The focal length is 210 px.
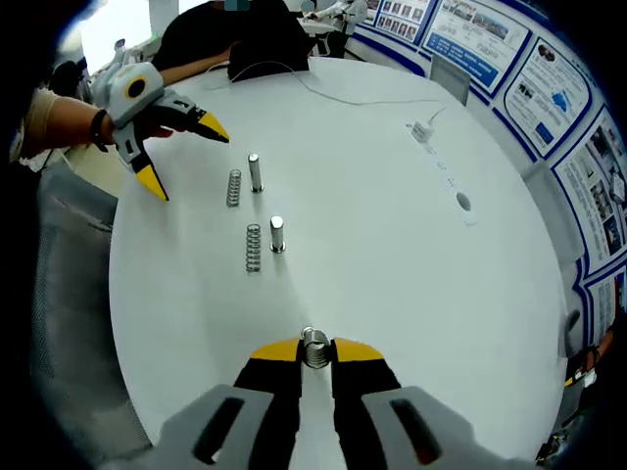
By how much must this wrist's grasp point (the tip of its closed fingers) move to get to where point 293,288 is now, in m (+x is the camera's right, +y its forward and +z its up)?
(-0.029, 0.086, 0.013)

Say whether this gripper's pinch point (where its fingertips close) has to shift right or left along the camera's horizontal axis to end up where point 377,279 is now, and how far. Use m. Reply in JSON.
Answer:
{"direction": "right", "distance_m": 0.066}

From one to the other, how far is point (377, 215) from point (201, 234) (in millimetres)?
224

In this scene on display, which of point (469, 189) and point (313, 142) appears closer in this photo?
point (313, 142)

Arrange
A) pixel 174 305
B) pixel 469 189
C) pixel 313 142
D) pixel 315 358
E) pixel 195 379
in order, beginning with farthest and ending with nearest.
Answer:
pixel 469 189, pixel 313 142, pixel 174 305, pixel 195 379, pixel 315 358

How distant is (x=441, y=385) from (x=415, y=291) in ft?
0.46

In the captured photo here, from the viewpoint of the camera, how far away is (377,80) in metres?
0.49

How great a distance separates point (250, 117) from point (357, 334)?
1.254ft

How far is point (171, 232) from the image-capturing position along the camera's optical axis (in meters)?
0.21

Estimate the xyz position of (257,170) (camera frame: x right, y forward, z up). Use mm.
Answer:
(-68, 218, 80)

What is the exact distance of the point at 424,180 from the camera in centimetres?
31.4

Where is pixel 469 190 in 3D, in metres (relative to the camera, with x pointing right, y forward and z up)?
(0.318, 0.336, 0.107)

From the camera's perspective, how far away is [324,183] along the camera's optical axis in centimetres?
27.3

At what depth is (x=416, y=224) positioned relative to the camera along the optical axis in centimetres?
27.2

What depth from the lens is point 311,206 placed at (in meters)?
0.26

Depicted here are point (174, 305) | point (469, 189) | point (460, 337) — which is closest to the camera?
point (174, 305)

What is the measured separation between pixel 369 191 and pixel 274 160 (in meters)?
0.14

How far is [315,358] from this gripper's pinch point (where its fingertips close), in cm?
2.1

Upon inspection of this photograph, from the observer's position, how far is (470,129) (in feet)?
1.63

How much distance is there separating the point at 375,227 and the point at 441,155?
281 mm

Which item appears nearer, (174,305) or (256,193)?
(174,305)

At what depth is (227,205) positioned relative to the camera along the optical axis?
23.8cm

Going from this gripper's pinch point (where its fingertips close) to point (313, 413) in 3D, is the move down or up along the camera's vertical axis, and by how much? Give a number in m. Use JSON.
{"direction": "down", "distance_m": 0.116}

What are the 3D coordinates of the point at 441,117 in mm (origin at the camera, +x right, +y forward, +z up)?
(381, 466, 385)

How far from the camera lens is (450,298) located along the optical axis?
234 mm

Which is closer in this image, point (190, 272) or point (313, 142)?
point (190, 272)

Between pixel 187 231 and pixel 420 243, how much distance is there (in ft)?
1.00
